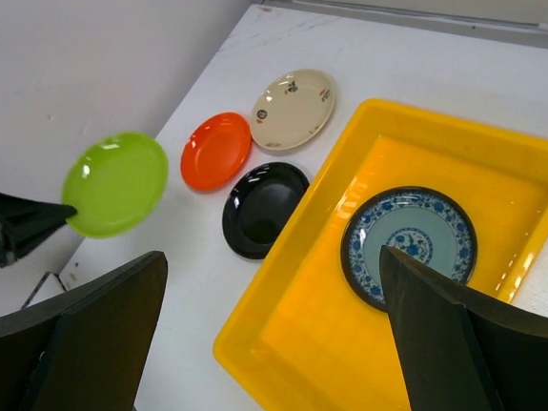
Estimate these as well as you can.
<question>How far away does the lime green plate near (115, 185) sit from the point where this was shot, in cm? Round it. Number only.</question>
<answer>50</answer>
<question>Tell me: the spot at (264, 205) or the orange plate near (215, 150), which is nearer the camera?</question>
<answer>spot at (264, 205)</answer>
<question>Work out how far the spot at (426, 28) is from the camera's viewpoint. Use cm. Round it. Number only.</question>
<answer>54</answer>
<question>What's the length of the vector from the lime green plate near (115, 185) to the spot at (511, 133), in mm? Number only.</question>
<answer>466</answer>
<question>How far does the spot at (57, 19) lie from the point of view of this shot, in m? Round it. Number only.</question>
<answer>0.64</answer>
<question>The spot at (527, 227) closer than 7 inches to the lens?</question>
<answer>No.</answer>
